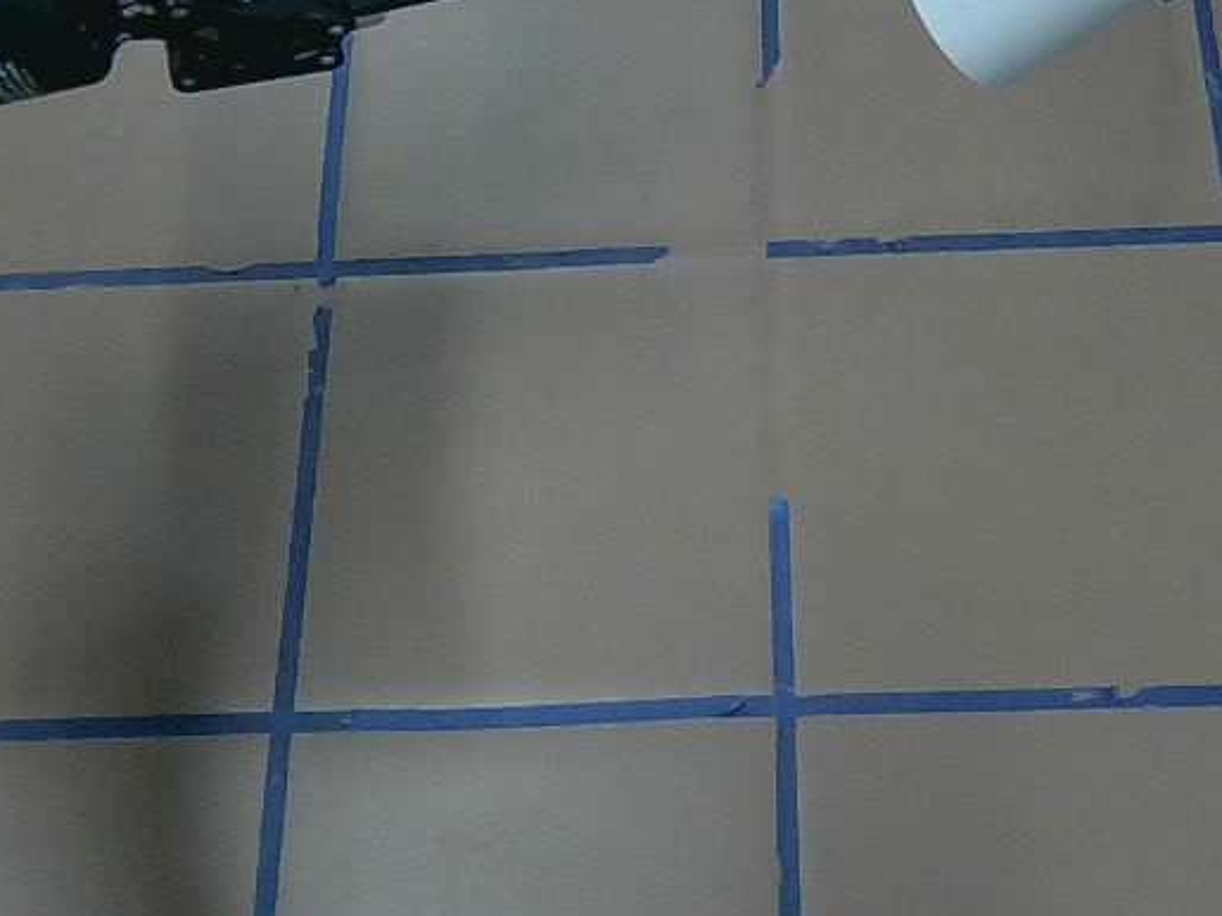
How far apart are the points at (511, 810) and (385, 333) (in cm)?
25.4
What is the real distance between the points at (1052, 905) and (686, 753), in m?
0.178
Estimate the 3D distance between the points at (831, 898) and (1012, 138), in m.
0.403
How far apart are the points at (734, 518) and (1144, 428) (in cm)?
21.1
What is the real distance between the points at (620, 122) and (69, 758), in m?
0.425
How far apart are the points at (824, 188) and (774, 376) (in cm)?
11.1
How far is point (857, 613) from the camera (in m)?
0.799
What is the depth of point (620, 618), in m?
0.805
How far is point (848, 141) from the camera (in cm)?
90.6
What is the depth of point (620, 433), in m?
0.843
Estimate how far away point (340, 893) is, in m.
0.766
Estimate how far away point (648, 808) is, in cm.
77.0
